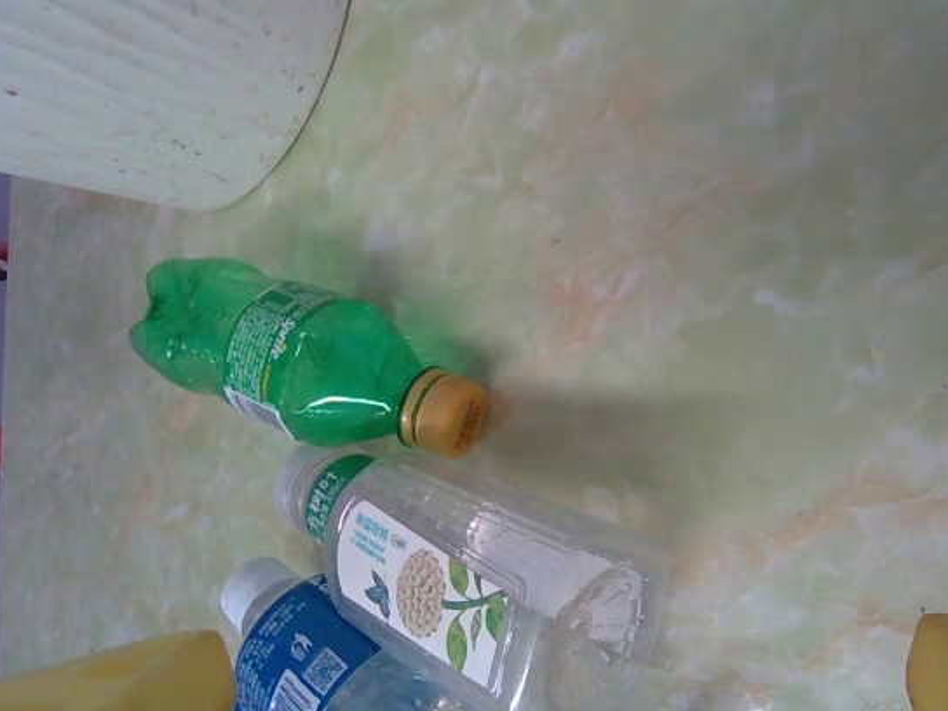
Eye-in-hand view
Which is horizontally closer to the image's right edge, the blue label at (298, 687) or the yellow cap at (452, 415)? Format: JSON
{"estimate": "the yellow cap"}
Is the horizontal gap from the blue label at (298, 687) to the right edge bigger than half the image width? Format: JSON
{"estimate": "yes"}
